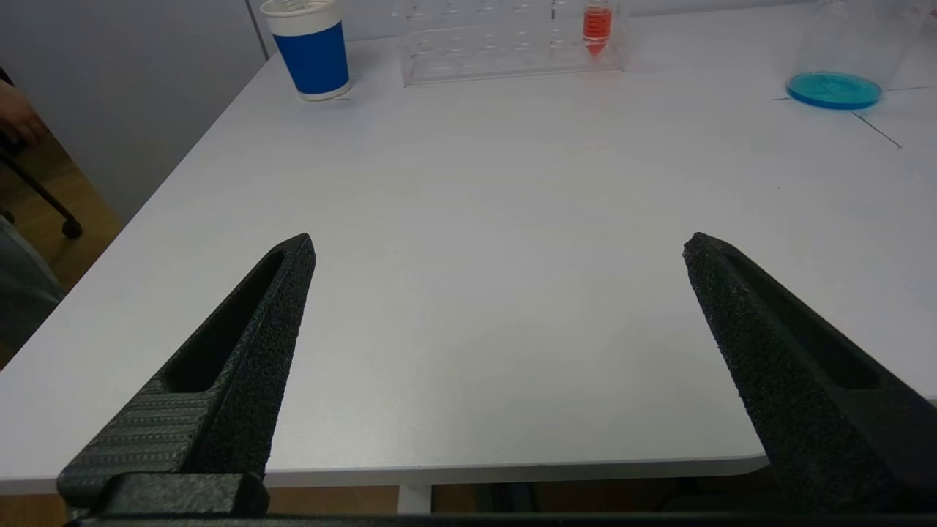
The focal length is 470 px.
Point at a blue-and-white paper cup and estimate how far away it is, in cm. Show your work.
Position in the image: (304, 28)
Edge pixels: (280, 51), (344, 44)
Span in the image = sqrt((344 - 280)^2 + (51 - 44)^2) = 64 px
True span ≈ 6.6 cm
Distance from the camera = focal length * true span / span in the image = 470 * 6.6 / 64 = 48.5 cm
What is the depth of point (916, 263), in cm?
27.5
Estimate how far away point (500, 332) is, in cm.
26.4
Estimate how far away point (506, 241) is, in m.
0.321
